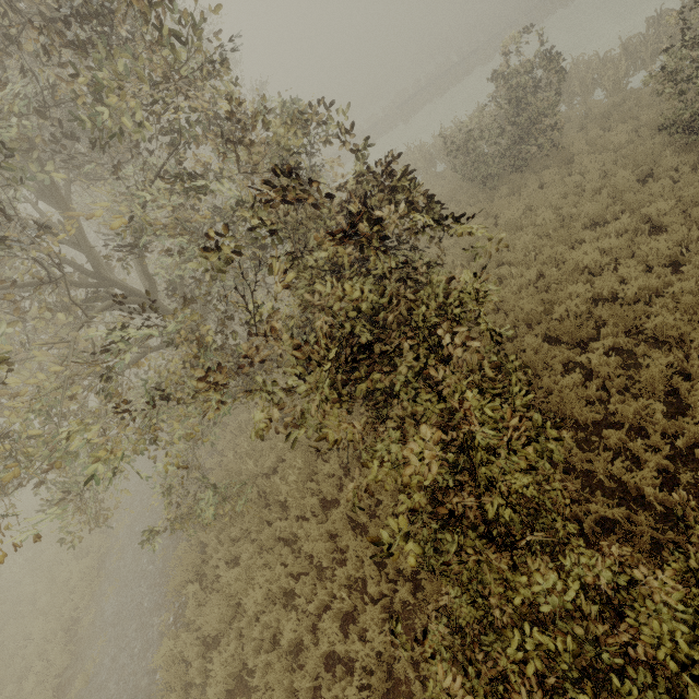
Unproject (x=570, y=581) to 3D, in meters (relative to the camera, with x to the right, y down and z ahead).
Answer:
(1.60, 1.68, 2.53)

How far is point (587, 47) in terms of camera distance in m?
22.8

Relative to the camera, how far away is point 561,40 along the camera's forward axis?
2694 centimetres

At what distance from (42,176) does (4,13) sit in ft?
6.65

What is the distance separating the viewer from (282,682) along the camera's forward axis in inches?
241

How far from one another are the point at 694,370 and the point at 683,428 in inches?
43.4

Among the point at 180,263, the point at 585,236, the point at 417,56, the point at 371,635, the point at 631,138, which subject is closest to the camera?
the point at 371,635

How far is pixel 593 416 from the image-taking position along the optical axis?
6.43 m

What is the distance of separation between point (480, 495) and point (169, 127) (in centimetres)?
628

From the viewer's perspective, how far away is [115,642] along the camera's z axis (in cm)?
918

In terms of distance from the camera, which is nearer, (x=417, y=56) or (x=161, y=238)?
(x=161, y=238)

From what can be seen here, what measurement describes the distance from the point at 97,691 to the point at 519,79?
20.9 meters

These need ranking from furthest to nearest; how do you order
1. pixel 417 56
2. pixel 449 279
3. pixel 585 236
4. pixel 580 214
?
pixel 417 56, pixel 580 214, pixel 585 236, pixel 449 279

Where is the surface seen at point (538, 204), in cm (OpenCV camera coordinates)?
(636, -486, 1173)

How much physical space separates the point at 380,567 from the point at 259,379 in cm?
534

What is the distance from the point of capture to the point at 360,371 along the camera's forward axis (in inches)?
160

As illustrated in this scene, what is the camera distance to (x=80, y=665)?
9297 millimetres

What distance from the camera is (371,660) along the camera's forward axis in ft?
18.4

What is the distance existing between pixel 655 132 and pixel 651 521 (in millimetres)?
12157

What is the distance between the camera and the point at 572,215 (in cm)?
1066

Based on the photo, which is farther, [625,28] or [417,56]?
[417,56]

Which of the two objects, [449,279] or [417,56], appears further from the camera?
[417,56]
